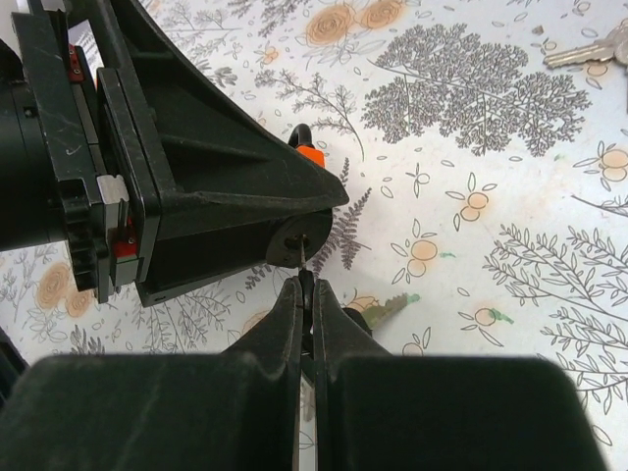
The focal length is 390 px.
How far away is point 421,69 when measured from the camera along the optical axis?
23.9 cm

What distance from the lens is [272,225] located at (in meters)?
0.17

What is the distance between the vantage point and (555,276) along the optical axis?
0.17m

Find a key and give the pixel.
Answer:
(307, 285)

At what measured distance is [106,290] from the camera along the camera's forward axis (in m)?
0.14

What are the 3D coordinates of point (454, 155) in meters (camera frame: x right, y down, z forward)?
(0.076, -0.045, 0.207)

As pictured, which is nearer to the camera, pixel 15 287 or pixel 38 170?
pixel 38 170

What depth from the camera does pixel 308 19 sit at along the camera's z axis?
11.95 inches

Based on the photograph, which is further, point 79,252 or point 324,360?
point 79,252

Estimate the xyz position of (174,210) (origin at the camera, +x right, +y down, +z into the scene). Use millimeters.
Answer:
(-39, -8, 106)

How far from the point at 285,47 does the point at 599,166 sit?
232 mm

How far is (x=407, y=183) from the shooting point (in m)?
0.21

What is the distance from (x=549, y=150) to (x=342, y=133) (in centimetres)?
11.6

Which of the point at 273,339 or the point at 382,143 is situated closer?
the point at 273,339

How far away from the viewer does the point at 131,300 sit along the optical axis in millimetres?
269

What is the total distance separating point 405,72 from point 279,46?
0.384 feet

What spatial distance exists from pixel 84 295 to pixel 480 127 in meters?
0.30

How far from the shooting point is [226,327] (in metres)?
0.23
